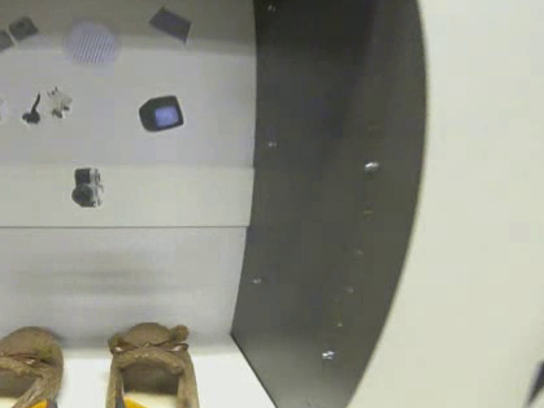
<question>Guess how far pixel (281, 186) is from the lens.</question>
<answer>415mm.</answer>
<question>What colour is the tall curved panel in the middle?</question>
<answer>Dark grey</answer>
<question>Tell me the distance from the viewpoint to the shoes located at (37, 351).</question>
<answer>308mm.</answer>
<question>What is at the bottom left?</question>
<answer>It is a pair of brown, shoe-like objects.</answer>
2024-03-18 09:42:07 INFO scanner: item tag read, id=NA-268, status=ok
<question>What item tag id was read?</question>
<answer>NA-268</answer>
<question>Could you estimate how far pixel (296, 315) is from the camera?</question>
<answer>367mm.</answer>
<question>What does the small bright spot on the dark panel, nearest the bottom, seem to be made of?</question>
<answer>Shiny metal, it seems</answer>
